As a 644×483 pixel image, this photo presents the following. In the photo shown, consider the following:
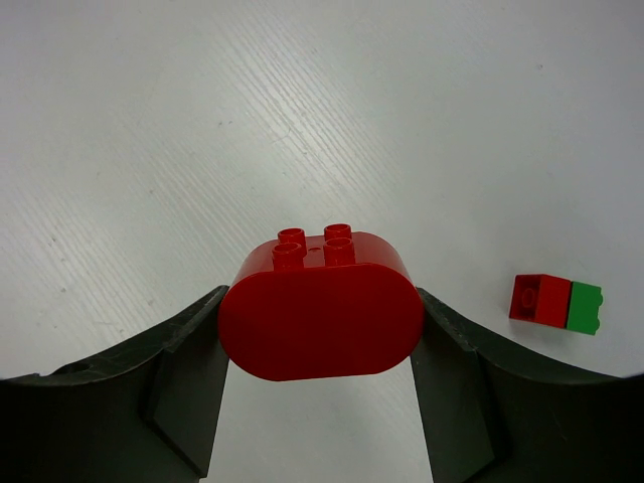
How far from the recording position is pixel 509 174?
286mm

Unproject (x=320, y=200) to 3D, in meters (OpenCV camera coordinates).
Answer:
(0.001, -0.027, 0.279)

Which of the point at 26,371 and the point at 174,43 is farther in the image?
the point at 174,43

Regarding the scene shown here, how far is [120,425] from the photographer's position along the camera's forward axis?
0.066 metres

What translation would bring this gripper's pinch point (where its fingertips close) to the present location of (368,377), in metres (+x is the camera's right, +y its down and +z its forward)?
(0.034, 0.072, 0.117)

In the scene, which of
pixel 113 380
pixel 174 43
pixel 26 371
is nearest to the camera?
pixel 113 380

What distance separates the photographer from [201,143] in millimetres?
280

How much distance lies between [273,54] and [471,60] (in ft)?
0.486

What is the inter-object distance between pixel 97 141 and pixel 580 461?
31.2 cm

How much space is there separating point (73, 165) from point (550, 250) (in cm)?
34.3

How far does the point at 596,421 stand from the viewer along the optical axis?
48 millimetres

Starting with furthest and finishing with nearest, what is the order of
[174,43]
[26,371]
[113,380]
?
[174,43] > [26,371] > [113,380]

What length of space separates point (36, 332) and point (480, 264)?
1.005ft

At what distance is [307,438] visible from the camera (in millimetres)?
261

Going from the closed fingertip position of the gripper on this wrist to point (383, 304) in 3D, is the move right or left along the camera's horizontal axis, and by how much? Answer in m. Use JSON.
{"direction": "right", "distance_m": 0.019}

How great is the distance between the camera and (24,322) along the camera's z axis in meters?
0.263

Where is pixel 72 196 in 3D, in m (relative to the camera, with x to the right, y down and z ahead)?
(-0.171, -0.030, 0.273)

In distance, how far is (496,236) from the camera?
28.1 cm

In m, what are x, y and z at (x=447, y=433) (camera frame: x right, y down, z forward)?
(0.031, 0.047, 0.096)

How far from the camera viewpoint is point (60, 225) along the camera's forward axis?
271 mm

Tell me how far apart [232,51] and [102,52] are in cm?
9.5

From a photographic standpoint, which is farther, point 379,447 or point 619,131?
point 619,131

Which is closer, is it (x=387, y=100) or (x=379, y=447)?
(x=379, y=447)

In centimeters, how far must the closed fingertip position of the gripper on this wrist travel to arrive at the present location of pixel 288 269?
3.8

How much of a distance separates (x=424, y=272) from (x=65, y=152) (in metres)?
0.265

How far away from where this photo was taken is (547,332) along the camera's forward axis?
27.4cm

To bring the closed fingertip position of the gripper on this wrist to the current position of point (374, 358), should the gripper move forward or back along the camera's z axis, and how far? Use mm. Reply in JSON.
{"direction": "back", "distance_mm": 28}
